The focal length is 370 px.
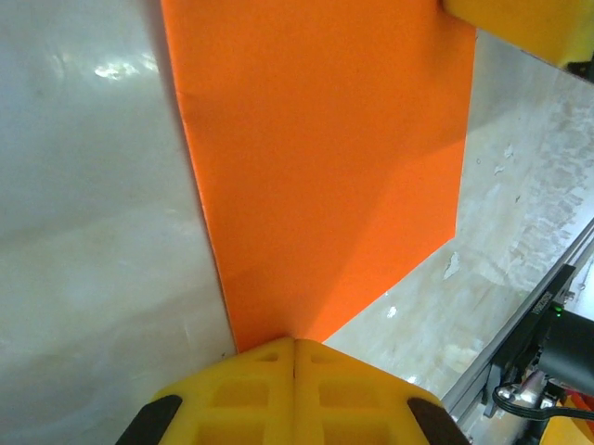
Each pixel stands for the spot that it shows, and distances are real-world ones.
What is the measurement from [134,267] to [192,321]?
0.017 metres

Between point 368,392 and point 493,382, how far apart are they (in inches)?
11.00

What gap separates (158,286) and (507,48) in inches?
5.45

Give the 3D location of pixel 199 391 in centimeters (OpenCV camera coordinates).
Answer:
(-1.7, 3.0, 6.6)

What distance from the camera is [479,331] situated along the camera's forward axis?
0.734ft

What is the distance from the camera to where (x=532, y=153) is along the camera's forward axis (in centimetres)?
18.5

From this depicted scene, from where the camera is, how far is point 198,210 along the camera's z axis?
0.063 meters

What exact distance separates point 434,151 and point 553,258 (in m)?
0.292

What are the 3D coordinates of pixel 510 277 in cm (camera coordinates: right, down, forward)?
(14.4, 3.4, 23.6)

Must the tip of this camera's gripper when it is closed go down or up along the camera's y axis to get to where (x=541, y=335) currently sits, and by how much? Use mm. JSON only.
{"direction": "down", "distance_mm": 62}

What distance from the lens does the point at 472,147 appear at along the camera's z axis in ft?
0.435

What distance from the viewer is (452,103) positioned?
0.110m

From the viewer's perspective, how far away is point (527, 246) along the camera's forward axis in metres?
0.241

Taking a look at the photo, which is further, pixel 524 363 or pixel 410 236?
pixel 524 363

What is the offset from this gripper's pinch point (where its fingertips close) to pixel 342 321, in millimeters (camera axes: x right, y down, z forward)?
(14, -6, 13)

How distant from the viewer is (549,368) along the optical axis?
12.67 inches

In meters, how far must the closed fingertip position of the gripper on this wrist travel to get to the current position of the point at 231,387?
0.025

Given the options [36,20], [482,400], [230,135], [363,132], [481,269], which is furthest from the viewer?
[482,400]

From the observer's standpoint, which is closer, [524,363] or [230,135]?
[230,135]

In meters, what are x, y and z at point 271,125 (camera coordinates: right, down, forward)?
(-0.004, -0.019, 0.068)

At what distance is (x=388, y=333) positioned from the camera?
0.133 meters

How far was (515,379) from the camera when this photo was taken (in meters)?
0.302

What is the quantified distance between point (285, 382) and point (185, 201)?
0.039 metres

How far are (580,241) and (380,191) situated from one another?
0.441m

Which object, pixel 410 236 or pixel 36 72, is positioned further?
pixel 410 236

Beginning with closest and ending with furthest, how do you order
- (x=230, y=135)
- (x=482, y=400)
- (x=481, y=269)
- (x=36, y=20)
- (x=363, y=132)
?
(x=36, y=20)
(x=230, y=135)
(x=363, y=132)
(x=481, y=269)
(x=482, y=400)

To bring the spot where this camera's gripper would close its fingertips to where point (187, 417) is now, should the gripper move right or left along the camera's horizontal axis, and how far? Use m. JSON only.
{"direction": "left", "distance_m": 0.017}
